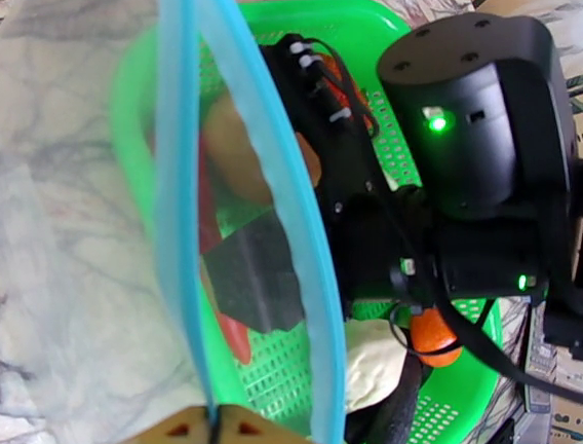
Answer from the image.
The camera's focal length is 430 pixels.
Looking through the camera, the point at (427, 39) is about 156 mm away.
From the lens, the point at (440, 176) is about 158 mm away.
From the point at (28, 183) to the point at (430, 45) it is 257 mm.
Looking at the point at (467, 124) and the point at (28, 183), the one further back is the point at (28, 183).
